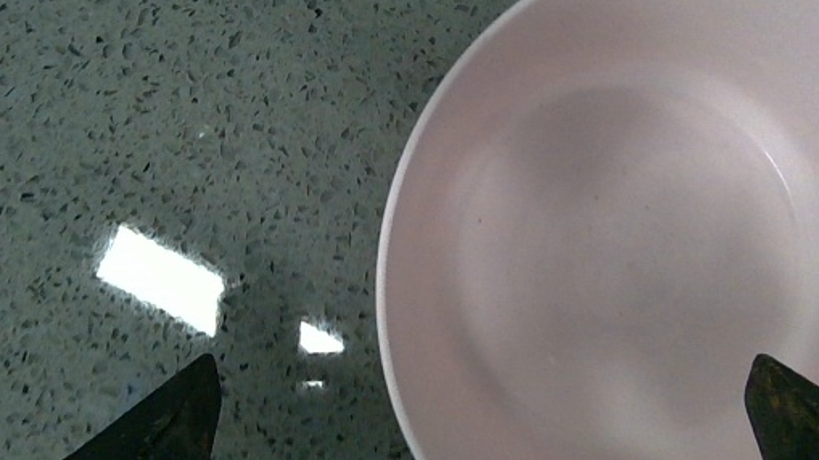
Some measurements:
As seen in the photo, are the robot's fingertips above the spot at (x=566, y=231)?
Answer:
no
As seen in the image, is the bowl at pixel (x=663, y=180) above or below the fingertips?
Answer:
above
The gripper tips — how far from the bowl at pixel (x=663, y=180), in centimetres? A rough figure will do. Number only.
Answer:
8
